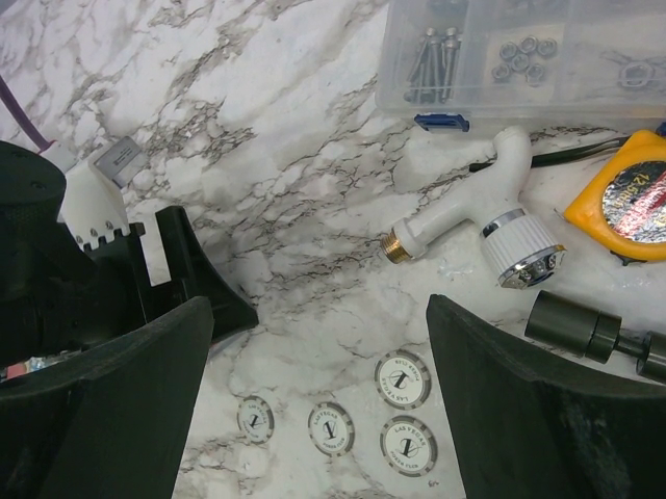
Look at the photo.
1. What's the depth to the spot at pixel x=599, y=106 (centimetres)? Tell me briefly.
19.1 cm or so.
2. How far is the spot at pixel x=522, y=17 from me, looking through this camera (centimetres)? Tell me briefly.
About 22.8 cm.
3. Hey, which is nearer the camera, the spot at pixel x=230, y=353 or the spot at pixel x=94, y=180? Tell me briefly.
The spot at pixel x=94, y=180 is closer.
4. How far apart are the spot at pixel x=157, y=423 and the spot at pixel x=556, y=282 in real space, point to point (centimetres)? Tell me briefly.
21.7 cm or so.
